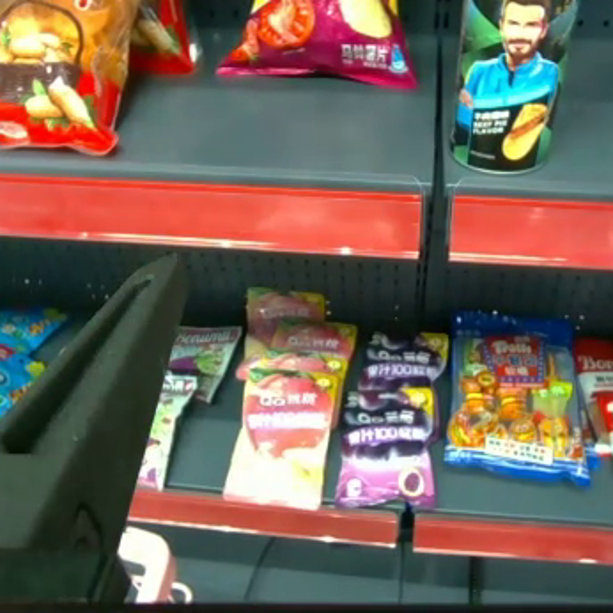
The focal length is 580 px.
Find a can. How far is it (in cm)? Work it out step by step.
Position in the image: (521, 7)
Opposite edges: (459, 65), (563, 77)
Size in pixels = √((563 − 459)² + (77 − 65)²) = 105 px
True size ≈ 6.1 cm
Depth = focal length × true size ÷ size in pixels = 580 × 6.1 ÷ 105 = 33.7 cm
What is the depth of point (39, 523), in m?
0.067
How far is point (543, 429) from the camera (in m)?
0.674
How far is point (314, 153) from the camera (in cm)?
38.4
